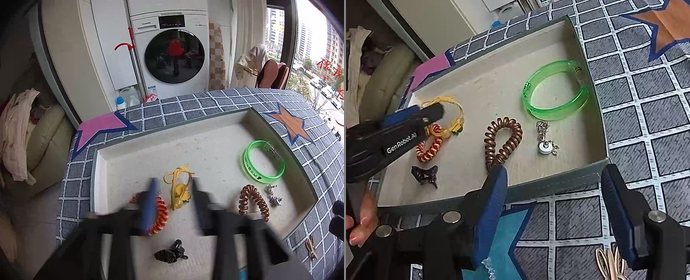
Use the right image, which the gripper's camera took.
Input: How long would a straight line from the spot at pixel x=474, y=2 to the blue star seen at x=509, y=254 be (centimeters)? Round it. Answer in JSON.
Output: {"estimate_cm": 120}
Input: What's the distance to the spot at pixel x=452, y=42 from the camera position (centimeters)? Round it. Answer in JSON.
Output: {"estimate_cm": 105}
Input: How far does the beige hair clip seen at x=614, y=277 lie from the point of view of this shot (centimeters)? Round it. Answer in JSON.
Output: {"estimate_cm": 14}
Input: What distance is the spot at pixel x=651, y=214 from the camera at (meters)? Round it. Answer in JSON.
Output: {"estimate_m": 0.07}
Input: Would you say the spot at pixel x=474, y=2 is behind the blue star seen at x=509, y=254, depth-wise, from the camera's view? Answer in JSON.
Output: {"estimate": true}
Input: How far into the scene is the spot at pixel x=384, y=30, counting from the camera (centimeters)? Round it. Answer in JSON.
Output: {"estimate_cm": 105}
